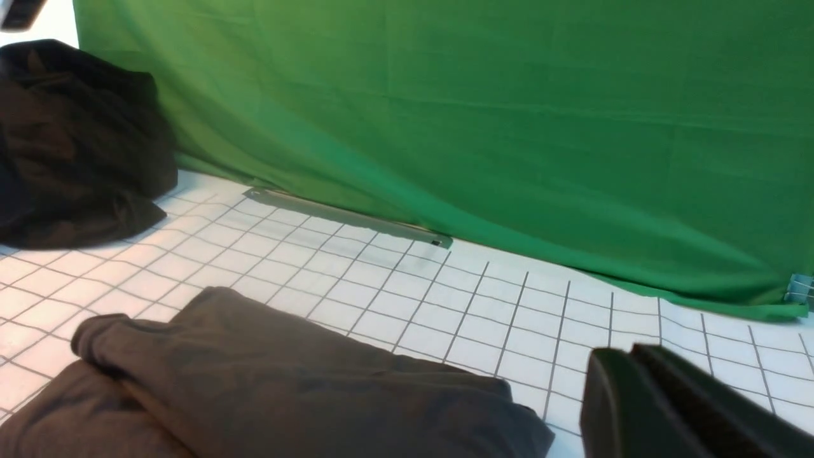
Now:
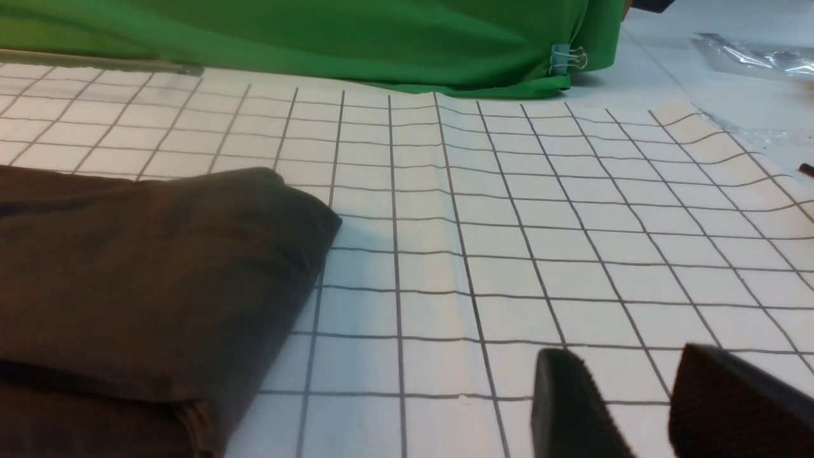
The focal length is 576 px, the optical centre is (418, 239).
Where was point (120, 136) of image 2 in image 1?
[385, 302]
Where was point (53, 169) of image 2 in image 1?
[335, 327]
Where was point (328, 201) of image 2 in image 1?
[544, 409]
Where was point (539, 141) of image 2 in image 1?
[764, 378]
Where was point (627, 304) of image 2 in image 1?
out of view
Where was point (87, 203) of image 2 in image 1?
[365, 385]
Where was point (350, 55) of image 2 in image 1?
[581, 249]
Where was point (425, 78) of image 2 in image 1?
[650, 281]
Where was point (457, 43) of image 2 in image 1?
[689, 256]
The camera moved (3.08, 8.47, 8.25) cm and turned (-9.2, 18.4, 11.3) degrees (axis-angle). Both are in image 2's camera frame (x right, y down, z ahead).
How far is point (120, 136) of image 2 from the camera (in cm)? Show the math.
In image 1: (385, 302)
Lens distortion: small
With the camera's turn undone = (385, 302) rotated by (9.2, -18.4, -11.3) degrees = (196, 235)
Disparity in y = 235 - 136 = 99 px
Pixels from centre = 235 - 239 = -4 px
Depth = (focal length * move down - pixels from centre * move ahead) / disparity = (576 * 8.47 - (-4) * 8.25) / 99 = (4878.72 - (-33)) / 99 = 4911.72 / 99 = 49.6 cm
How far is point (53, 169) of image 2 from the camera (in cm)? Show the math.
In image 1: (335, 327)
Lens distortion: small
With the camera's turn undone = (335, 327) rotated by (9.2, -18.4, -11.3) degrees = (145, 273)
Disparity in y = 273 - 169 = 104 px
Pixels from centre = 273 - 239 = 34 px
Depth = (focal length * move down - pixels from centre * move ahead) / disparity = (576 * 8.47 - 34 * 8.25) / 104 = (4878.72 - 280.5) / 104 = 4598.22 / 104 = 44.2 cm
